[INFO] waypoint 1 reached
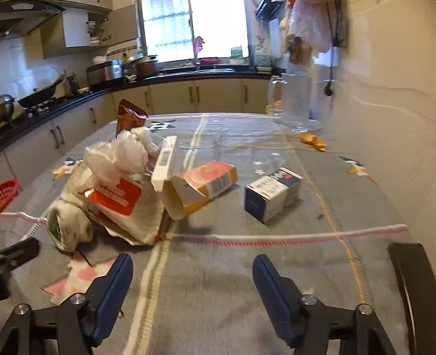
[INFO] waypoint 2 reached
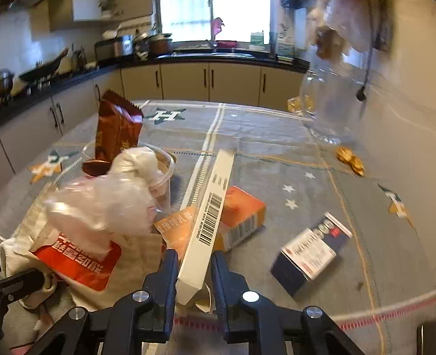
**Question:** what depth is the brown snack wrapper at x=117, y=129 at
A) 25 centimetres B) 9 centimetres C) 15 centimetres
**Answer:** C) 15 centimetres

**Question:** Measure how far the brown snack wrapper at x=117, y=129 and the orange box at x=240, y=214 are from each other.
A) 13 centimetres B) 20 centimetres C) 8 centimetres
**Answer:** A) 13 centimetres

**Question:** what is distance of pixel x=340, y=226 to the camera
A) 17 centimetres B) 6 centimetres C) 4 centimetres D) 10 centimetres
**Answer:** A) 17 centimetres

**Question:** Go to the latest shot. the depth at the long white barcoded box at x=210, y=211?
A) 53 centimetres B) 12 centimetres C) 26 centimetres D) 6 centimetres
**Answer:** B) 12 centimetres

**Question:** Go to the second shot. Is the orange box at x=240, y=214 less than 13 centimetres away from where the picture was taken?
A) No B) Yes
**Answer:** A) No

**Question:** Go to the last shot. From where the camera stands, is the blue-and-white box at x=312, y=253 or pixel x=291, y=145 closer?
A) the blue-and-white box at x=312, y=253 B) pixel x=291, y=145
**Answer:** A) the blue-and-white box at x=312, y=253

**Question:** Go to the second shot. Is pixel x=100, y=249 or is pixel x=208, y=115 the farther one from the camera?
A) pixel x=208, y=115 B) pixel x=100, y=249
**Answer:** A) pixel x=208, y=115

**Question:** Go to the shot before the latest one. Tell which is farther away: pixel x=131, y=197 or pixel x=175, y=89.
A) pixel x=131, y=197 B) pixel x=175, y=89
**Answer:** B) pixel x=175, y=89

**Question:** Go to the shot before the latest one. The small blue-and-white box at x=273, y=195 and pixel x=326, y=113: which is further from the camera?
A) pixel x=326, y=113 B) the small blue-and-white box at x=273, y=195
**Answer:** A) pixel x=326, y=113

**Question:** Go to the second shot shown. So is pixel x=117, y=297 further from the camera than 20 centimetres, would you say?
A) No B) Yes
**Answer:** A) No

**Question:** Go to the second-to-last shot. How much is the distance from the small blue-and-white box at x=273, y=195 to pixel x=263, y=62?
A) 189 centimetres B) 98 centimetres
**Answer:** A) 189 centimetres

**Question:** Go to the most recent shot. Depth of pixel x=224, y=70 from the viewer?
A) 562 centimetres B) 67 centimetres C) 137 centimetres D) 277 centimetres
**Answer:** C) 137 centimetres

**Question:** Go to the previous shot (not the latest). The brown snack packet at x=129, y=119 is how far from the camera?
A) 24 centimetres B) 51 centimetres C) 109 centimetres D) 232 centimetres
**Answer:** A) 24 centimetres

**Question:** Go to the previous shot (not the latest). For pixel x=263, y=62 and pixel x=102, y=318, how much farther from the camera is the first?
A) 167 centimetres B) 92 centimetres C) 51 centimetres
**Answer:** A) 167 centimetres

